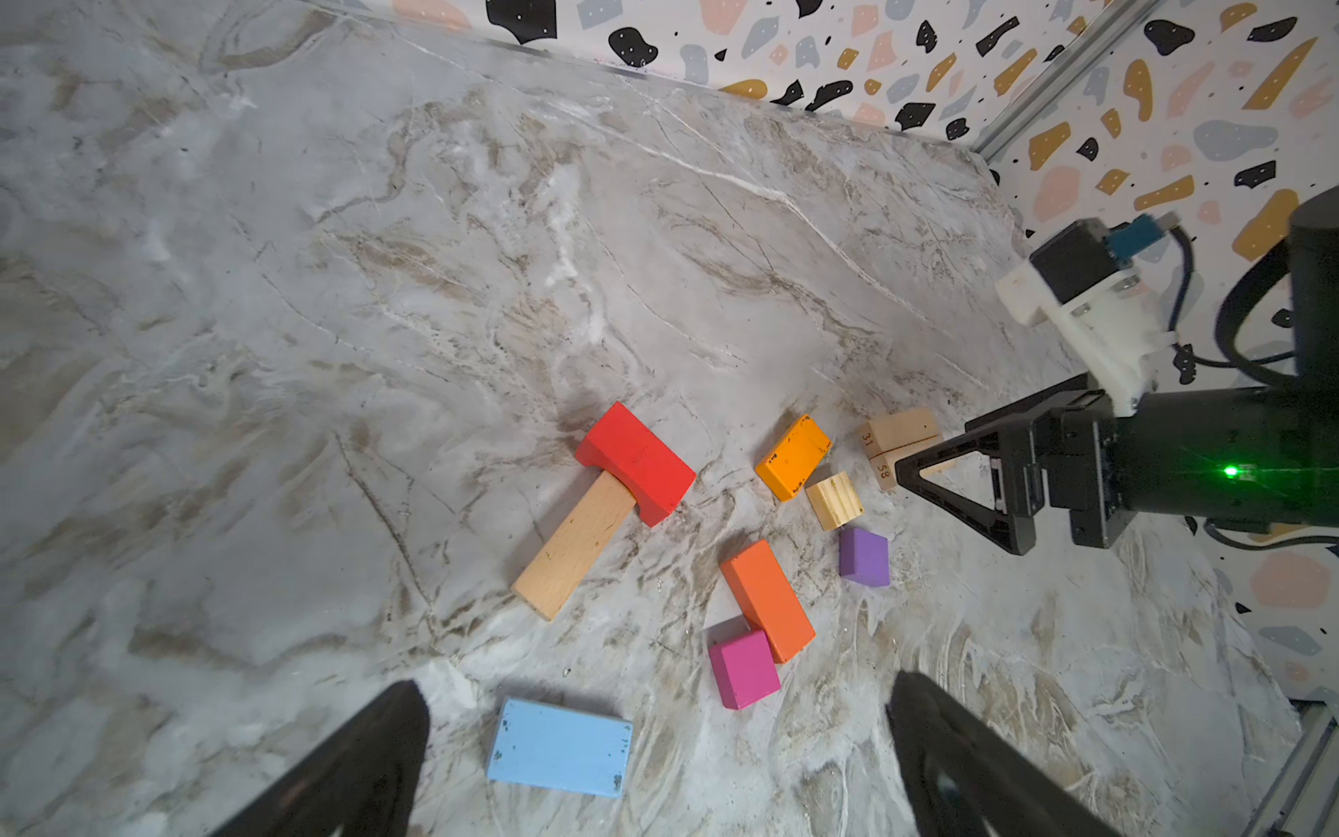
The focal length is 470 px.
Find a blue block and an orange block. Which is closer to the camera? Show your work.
Blue block: at (560, 748), depth ≈ 21.0 cm
Orange block: at (764, 594), depth ≈ 27.6 cm
Comparison: 21.0 < 27.6
Closer to the camera: blue block
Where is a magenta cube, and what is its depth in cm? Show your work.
Position in the image: (741, 658)
Opposite edges: (716, 679), (773, 662)
Size in the image = √((773 - 716)² + (679 - 662)²) = 59 px
Real size ≈ 3.3 cm
Distance from the camera = focal length · real size / size in the image = 470 · 3.3 / 59 = 26.3 cm
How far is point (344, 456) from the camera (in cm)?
23.0
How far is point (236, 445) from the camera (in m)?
0.21
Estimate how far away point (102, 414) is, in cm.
20.1
